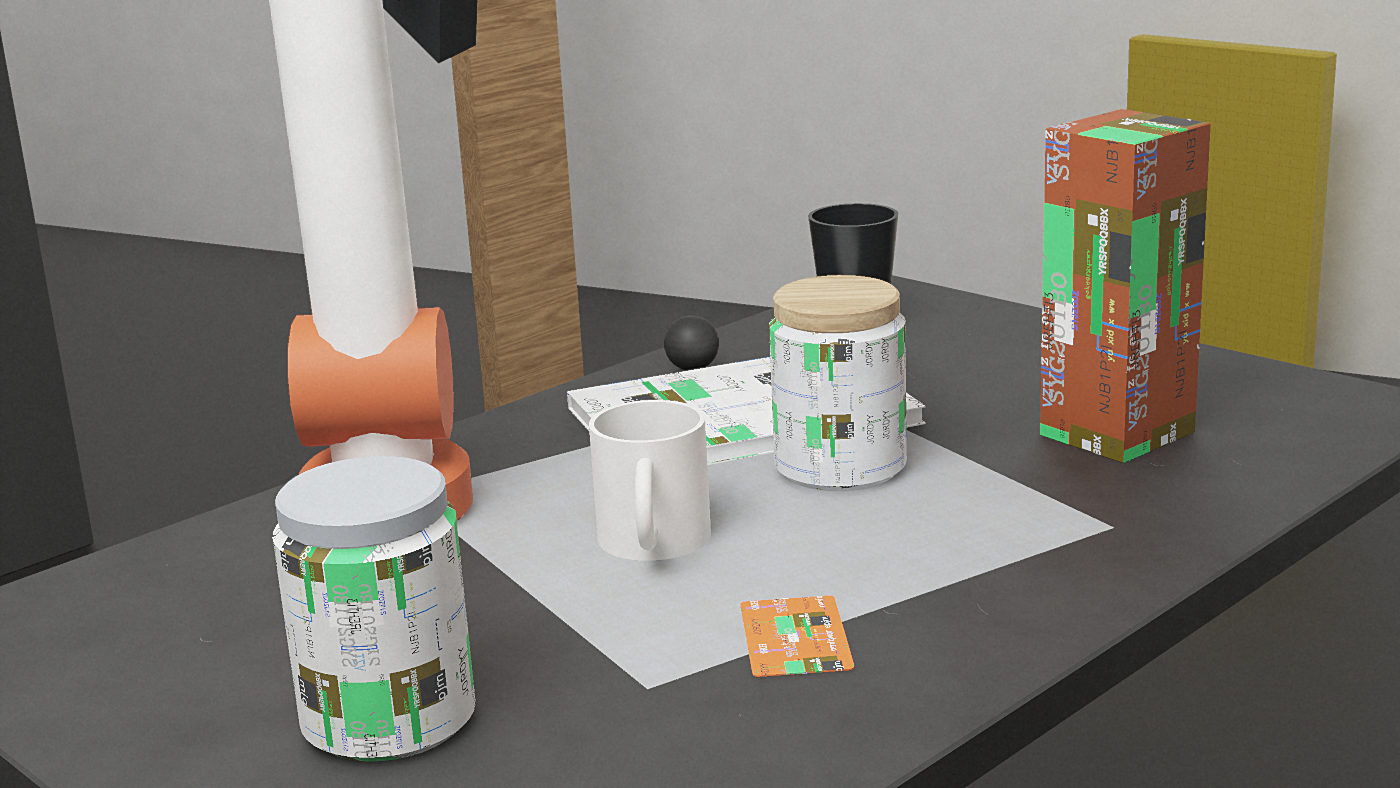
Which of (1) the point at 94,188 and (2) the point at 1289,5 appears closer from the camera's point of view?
(2) the point at 1289,5

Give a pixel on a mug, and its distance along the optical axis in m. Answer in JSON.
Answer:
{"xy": [650, 479], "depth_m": 1.041}

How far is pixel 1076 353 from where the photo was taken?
47.09 inches

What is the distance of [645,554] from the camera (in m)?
1.084

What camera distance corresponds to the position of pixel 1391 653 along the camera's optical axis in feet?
7.861

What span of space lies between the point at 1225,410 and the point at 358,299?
1.996ft

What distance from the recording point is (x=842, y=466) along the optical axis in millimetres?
1156

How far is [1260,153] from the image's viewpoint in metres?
3.002

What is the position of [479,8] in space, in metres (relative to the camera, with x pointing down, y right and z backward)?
(-0.593, -0.339, -2.769)

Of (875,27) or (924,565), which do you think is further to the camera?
(875,27)

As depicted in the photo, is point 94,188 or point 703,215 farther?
point 94,188

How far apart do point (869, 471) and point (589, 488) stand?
18.6 cm

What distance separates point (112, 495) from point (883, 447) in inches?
89.40

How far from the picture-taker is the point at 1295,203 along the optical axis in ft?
9.783

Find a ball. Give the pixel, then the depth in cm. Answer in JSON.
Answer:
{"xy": [691, 343], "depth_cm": 137.5}

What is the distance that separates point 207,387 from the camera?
3.626 metres

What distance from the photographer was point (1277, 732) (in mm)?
2227

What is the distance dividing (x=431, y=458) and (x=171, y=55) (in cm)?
367.8

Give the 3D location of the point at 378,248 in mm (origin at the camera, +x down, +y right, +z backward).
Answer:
(-87, -193, -1080)
